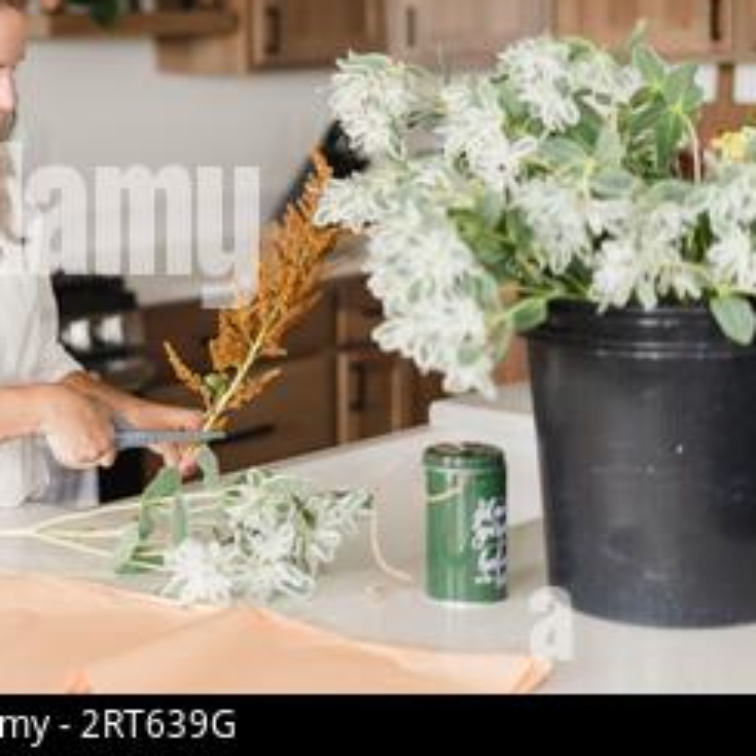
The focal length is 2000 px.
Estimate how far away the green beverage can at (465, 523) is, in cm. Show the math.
Endpoints: (465, 442), (464, 603)
Real size ≈ 14.2 cm
Size in pixels = √((465 - 464)² + (603 - 442)²) = 161 px
Distance from the camera = focal length · real size / size in pixels = 2000 · 14.2 / 161 = 176.4 cm
